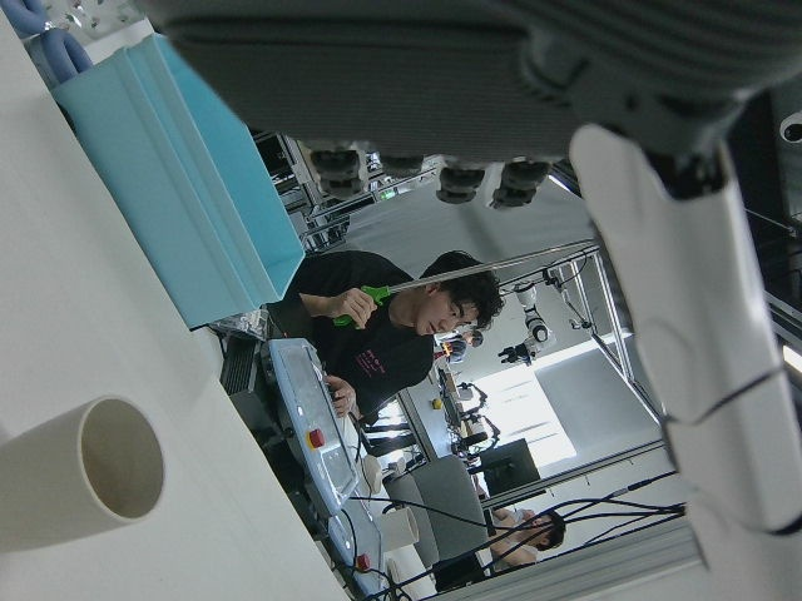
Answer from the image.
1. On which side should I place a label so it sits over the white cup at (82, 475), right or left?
left
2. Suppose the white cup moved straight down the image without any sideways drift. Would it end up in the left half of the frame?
yes
